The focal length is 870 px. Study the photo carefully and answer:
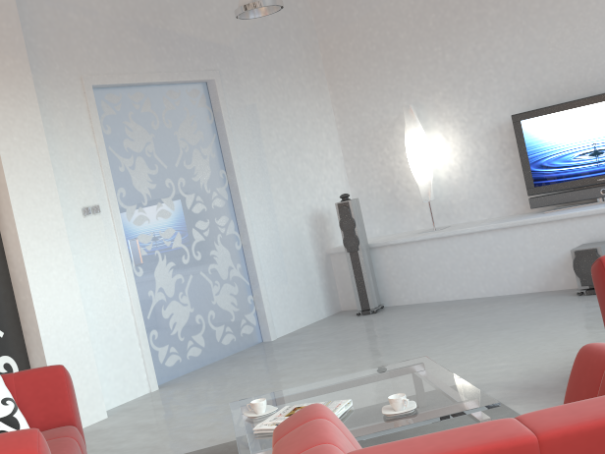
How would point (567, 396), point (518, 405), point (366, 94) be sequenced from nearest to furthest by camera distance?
1. point (567, 396)
2. point (518, 405)
3. point (366, 94)

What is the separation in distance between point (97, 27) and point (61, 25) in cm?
36

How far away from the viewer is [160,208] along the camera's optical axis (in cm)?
736

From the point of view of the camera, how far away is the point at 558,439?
181 centimetres

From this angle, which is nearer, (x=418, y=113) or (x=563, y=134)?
(x=563, y=134)

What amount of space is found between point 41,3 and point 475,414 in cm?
467

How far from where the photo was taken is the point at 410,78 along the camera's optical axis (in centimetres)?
876

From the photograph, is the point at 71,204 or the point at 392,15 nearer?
the point at 71,204

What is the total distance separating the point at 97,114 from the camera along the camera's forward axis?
6.83m

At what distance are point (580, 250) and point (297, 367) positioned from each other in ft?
8.11

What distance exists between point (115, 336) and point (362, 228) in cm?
285

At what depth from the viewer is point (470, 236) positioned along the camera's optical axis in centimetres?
799

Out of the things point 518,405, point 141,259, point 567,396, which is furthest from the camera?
point 141,259

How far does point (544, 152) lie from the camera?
25.6ft

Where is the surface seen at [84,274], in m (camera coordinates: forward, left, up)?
(6.55, 1.65, -0.36)

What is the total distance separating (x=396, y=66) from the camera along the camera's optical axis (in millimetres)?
8832

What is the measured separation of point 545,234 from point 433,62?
2.12 m

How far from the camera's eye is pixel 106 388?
21.5ft

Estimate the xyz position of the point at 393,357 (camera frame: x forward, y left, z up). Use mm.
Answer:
(6300, -652, -934)

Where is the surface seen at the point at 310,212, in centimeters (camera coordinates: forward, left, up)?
(883, -8, 15)

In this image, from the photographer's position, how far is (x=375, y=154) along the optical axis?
916 centimetres

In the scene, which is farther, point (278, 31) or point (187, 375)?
point (278, 31)

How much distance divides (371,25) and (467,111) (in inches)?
54.6
